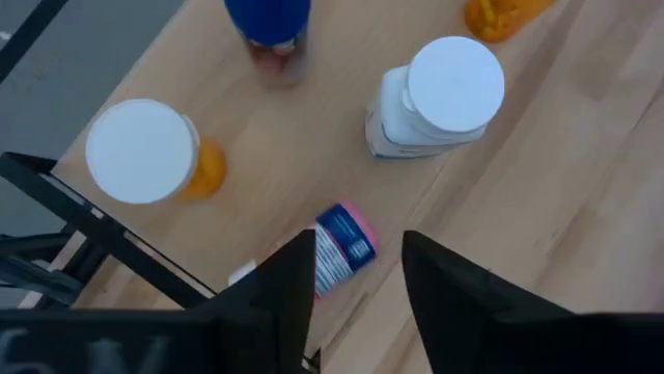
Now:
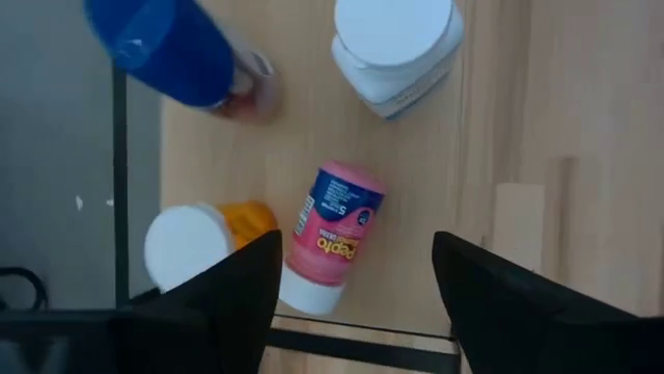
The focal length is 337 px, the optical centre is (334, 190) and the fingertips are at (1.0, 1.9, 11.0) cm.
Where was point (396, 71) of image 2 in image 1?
[427, 129]
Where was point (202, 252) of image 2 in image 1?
[158, 165]
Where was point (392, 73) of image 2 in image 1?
[423, 129]
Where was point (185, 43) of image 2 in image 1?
out of view
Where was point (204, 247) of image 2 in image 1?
[164, 161]
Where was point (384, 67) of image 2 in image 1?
[423, 120]
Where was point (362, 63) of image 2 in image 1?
[410, 106]
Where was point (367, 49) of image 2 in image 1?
[425, 99]
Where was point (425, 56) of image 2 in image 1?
[452, 134]
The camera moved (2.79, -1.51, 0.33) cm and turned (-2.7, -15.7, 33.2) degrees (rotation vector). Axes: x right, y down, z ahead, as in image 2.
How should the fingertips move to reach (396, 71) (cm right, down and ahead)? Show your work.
Same point in image 1: (427, 129)
Lens distortion: small
Corrected for the turn = (427, 129) rotated by (2.7, 15.7, -33.2) degrees = (471, 32)
Parallax in x = 471 - 396 = 75 px
Pixels from centre = 471 - 334 = 137 px
Depth = (focal length × move right - pixels from centre × move ahead) / parallax = (337 × 2.79 - 137 × 0.33) / 75 = (940.23 - 45.21) / 75 = 895.02 / 75 = 11.9 cm
Right of the camera = (x - centre x) × depth / focal length = (396 - 334) × 11.9 / 337 = 2.2 cm
Down from the camera = (y - centre y) × depth / focal length = (71 - 190) × 11.9 / 337 = -4.2 cm
From the fingertips = (right, down, depth) - fingertips = (2.2, -4.2, 11.9) - (1.0, 1.9, 11.0) = (1.2, -6.1, 0.9) cm
Would closing now pinch that exact spot? no
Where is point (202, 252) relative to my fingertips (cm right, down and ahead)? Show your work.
Same point in image 1: (158, 165)
Lens distortion: small
Corrected for the turn = (158, 165) rotated by (2.7, 15.7, -33.2) degrees = (268, 219)
Parallax in x = 268 - 202 = 66 px
Pixels from centre = 268 - 334 = -66 px
Depth = (focal length × move right - pixels from centre × move ahead) / parallax = (337 × 2.79 - (-66) × 0.33) / 66 = (940.23 - (-21.78)) / 66 = 962.01 / 66 = 14.6 cm
Right of the camera = (x - centre x) × depth / focal length = (202 - 334) × 14.6 / 337 = -5.7 cm
Down from the camera = (y - centre y) × depth / focal length = (252 - 190) × 14.6 / 337 = 2.7 cm
From the fingertips = (right, down, depth) - fingertips = (-5.7, 2.7, 14.6) - (1.0, 1.9, 11.0) = (-6.7, 0.8, 3.6) cm
Would closing now pinch that exact spot? no
